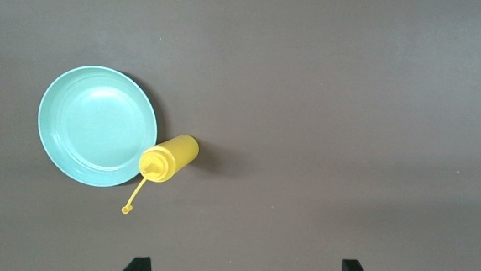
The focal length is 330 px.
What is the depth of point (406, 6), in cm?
51.1
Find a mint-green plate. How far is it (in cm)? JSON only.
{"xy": [96, 120], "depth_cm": 54.9}
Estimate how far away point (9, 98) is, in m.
0.554
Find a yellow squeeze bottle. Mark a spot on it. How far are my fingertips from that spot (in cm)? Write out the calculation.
Where the fingertips would meet: pixel (249, 266), depth ≈ 16.4 cm
Yellow squeeze bottle: pixel (163, 159), depth ≈ 40.8 cm
Ahead = object depth - fingertip depth = 40.8 - 16.4 = 24.4 cm
Right of the fingertips ≈ -12.4 cm
Down from the fingertips ≈ -4.5 cm
Total distance = √(ahead² + right² + down²) = √(24.4² + (-12.4)² + (-4.5)²) = 27.7 cm
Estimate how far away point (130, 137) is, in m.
0.551
